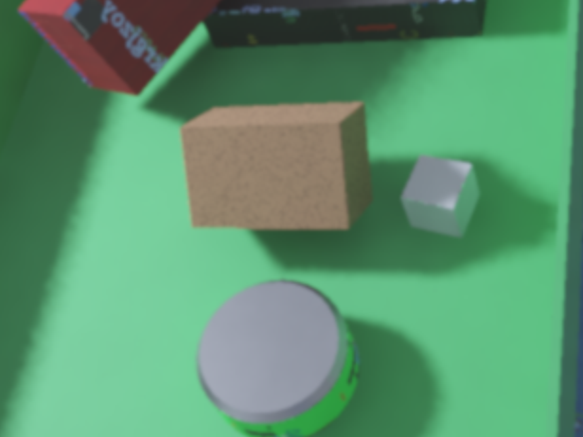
The actual distance between the block @ [441, 195] and the surface at [445, 343] is close to 8.1 cm.
Of the surface at [568, 294] and the surface at [237, 65], the more remote from the camera is the surface at [237, 65].
distance from the surface at [199, 390] to the surface at [220, 375] is roughly 4.4 cm
